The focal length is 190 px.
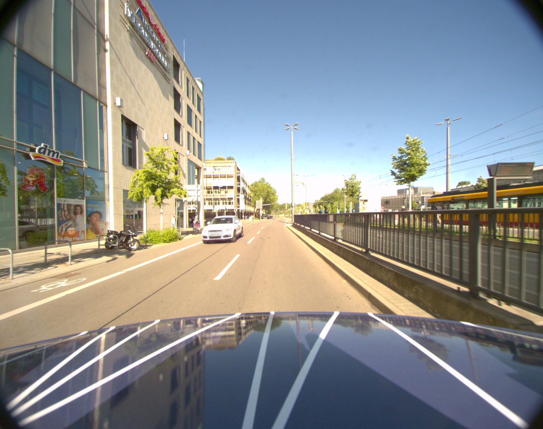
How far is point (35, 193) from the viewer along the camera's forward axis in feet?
39.7

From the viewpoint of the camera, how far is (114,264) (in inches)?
294

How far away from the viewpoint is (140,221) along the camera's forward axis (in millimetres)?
16102

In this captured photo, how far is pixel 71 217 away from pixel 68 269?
5906mm

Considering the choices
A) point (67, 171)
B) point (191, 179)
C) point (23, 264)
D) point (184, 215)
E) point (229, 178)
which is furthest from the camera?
point (229, 178)

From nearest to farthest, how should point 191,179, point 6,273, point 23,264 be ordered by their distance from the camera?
point 6,273
point 23,264
point 191,179

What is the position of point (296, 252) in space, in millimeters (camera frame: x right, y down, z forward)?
(1049, 1581, 8417)

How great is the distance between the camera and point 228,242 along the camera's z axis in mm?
12052

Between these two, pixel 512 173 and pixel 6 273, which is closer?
pixel 6 273

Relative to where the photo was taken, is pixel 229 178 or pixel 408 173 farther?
pixel 229 178

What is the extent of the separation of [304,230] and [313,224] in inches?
99.6

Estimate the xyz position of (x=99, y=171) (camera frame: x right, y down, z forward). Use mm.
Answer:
(-11186, -2891, 12337)

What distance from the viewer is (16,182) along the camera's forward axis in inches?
328

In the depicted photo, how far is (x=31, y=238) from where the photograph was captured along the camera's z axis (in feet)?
39.6

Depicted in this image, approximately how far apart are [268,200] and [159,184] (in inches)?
2545

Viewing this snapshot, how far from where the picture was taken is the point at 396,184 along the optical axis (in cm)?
1329

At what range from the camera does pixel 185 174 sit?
940 inches

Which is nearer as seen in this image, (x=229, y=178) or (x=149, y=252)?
(x=149, y=252)

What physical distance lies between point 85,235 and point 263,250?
10.9 m

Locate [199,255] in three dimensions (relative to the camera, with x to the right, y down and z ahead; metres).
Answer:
(-3.27, 1.73, 8.60)

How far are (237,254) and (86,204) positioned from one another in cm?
1038

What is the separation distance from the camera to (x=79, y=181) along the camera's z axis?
1322 centimetres

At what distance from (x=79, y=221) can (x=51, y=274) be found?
260 inches
